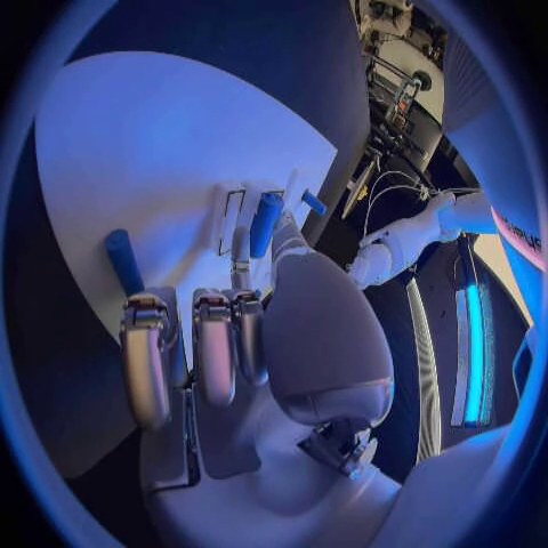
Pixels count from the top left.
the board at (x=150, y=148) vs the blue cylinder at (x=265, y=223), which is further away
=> The blue cylinder
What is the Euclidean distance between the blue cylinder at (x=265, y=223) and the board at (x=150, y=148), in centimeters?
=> 10.8 centimeters
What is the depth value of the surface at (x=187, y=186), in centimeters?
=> 9.0 centimeters
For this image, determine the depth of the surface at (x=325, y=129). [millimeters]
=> 187 millimeters
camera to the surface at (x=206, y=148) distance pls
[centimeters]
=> 8.4 centimeters
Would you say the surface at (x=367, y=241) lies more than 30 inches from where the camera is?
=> No
